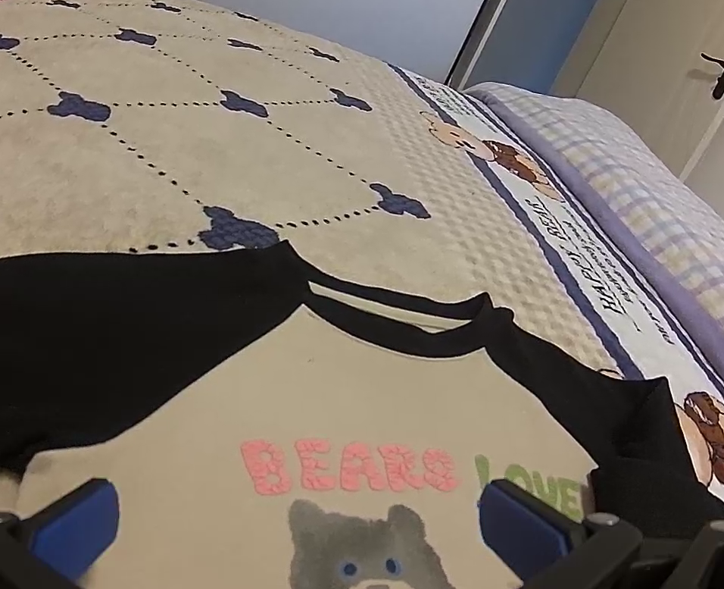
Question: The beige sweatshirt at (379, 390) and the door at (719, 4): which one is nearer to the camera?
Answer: Looking at the beige sweatshirt at (379, 390) and the door at (719, 4), what sits nearer the lens is the beige sweatshirt.

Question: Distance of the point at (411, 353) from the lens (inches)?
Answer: In camera coordinates, the point at (411, 353) has a depth of 12.9 inches.

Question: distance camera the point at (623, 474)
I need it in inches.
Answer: In camera coordinates, the point at (623, 474) has a depth of 12.1 inches.

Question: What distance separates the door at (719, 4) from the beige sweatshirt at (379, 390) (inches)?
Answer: From the door at (719, 4) to the beige sweatshirt at (379, 390) it is 88.5 inches.

